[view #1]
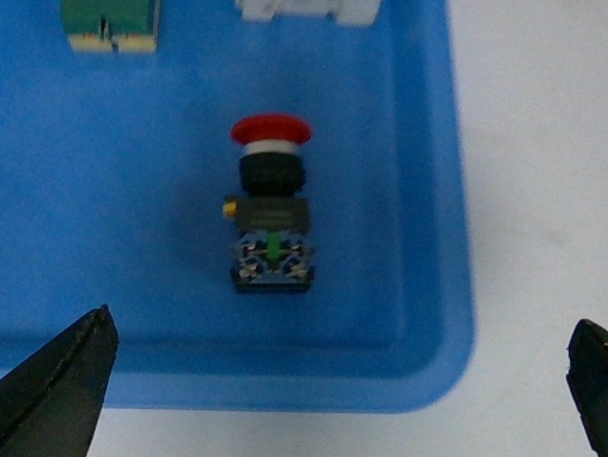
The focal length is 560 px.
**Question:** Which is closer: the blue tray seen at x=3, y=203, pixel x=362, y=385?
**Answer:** Pixel x=362, y=385.

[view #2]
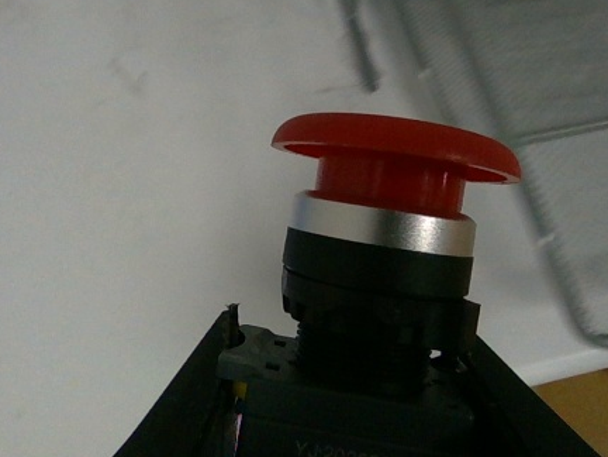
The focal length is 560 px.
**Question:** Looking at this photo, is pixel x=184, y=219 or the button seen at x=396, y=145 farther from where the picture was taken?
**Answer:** Pixel x=184, y=219.

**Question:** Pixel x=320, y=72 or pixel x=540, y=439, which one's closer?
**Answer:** Pixel x=540, y=439.

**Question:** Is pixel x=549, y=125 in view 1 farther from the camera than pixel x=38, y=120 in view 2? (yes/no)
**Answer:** No.

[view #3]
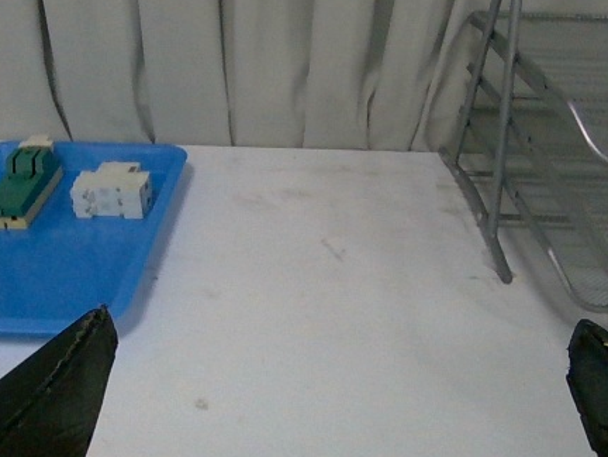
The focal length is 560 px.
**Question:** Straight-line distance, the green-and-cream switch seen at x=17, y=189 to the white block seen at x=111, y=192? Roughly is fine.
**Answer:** 10 cm.

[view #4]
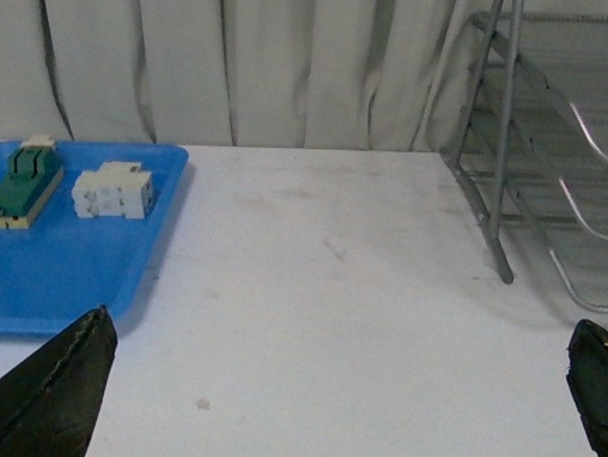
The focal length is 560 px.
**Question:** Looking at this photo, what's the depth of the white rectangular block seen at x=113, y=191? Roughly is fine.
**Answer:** 59 cm.

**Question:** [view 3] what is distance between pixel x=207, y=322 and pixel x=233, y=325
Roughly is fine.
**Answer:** 2 cm.

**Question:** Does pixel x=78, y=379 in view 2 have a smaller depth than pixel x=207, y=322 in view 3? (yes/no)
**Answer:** Yes.

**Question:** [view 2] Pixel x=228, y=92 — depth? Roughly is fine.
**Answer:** 37 cm.

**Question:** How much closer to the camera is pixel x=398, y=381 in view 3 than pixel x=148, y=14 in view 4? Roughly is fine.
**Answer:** 20 cm.

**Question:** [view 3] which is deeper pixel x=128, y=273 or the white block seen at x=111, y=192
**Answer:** The white block seen at x=111, y=192.

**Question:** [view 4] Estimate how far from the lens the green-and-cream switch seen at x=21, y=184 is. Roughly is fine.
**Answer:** 60 cm.

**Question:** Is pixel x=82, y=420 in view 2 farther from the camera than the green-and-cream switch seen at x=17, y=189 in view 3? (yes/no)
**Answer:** No.

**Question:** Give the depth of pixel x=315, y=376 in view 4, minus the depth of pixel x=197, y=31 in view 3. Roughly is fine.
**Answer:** -21 cm.

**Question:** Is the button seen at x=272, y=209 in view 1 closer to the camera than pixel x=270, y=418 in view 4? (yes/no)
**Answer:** Yes.

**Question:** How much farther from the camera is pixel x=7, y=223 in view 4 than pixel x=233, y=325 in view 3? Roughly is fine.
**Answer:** 10 cm.

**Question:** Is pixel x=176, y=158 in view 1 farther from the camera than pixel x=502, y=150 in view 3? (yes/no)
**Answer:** No.

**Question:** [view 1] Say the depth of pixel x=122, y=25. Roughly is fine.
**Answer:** 27 cm.

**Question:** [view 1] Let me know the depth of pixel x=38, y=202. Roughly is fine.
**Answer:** 26 cm.

